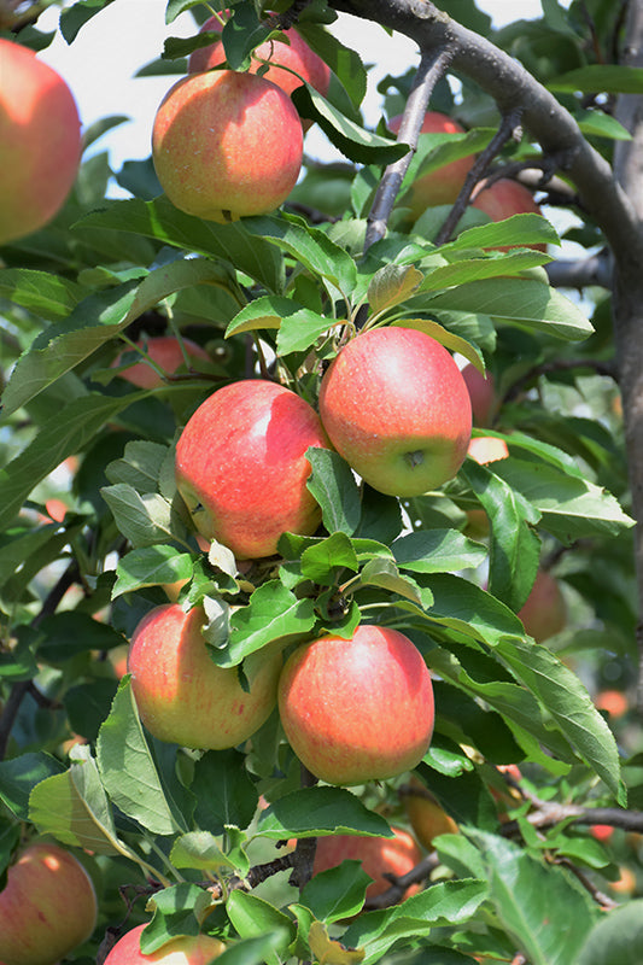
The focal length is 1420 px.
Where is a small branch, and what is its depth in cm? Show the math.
Pixel: (405, 136)
Opposite edges: (367, 250), (439, 47)
Size in the image = sqrt((439 - 367)^2 + (250 - 47)^2) = 215 px
Real size: about 11.0 cm
Distance from the camera = focal length * real size / size in the image = 1420 * 11.0 / 215 = 72.7 cm
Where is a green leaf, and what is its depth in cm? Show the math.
Pixel: (519, 305)
Opposite edges: (436, 296), (590, 323)
Size in the image = sqrt((590 - 436)^2 + (323 - 296)^2) = 156 px
Real size: about 7.5 cm
Distance from the camera = focal length * real size / size in the image = 1420 * 7.5 / 156 = 68.3 cm
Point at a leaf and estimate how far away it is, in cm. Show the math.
Pixel: (133, 767)
Opposite edges: (121, 682), (156, 834)
Size in the image = sqrt((156 - 121)^2 + (834 - 682)^2) = 156 px
Real size: about 7.0 cm
Distance from the camera = focal length * real size / size in the image = 1420 * 7.0 / 156 = 63.7 cm
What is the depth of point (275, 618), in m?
0.61
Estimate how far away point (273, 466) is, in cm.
63.4
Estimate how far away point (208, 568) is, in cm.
63.7
